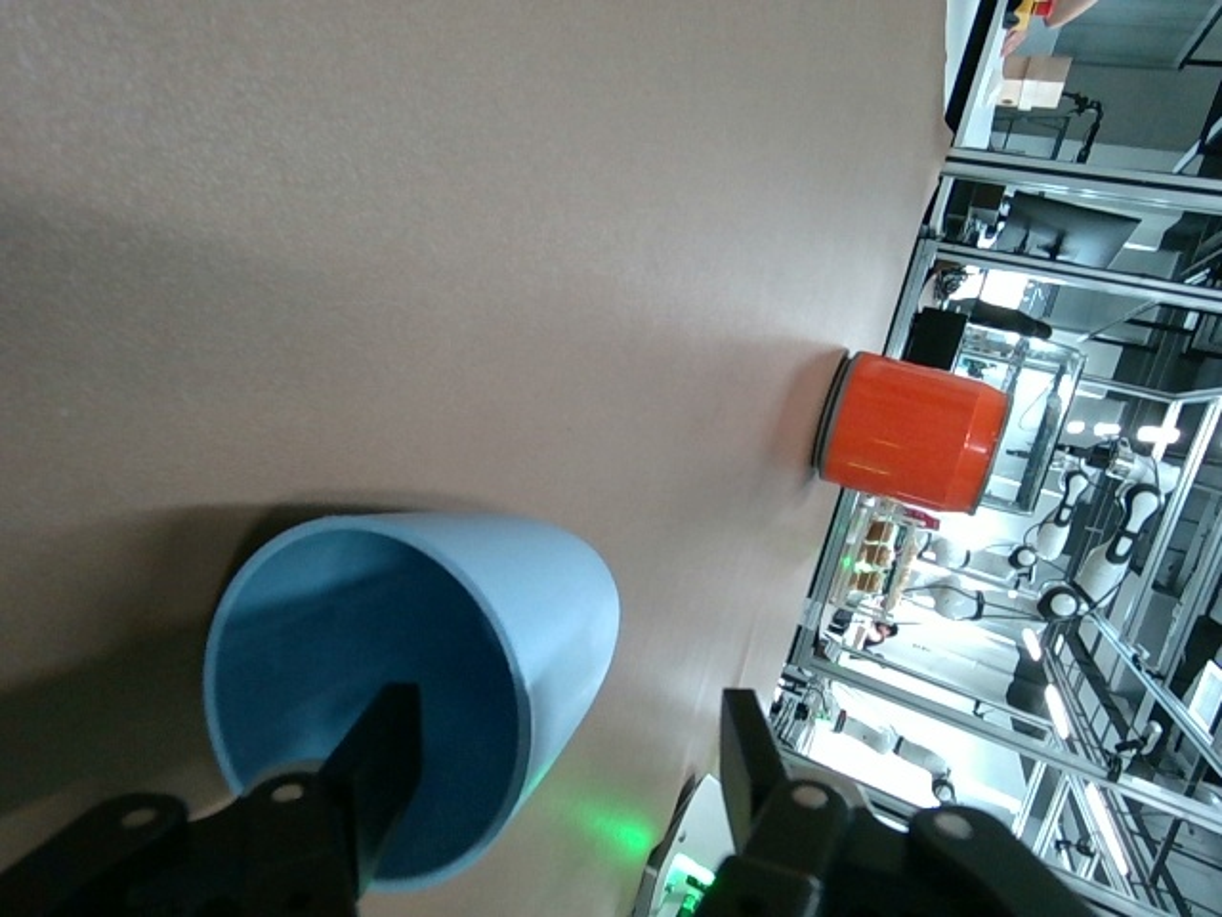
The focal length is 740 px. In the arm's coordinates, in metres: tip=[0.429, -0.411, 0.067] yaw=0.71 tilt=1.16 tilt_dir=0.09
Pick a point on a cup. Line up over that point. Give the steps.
Cup: at (545, 612)
Where the gripper would land: (347, 640)
Error right in the image ≈ 0.015 m
Error up in the image ≈ 0.023 m
Image right, in the arm's axes = (cos(yaw), sin(yaw)) = (cos(0.71), sin(0.71)) = (0.758, 0.652)
Image up, in the arm's axes = (-sin(yaw), cos(yaw)) = (-0.652, 0.758)
Move = error right * image right + error up * image up = 0.015 * (0.758, 0.652) + 0.023 * (-0.652, 0.758) = (-0.004, 0.027) m
Target = tip + move = (0.429, -0.411) + (-0.004, 0.027) = (0.425, -0.384) m
Distance to move = sqrt((-0.004)^2 + 0.027^2) = 0.027 m
Lined up to begin with (within 0.02 m)? 0.027 >= 0.02, so no
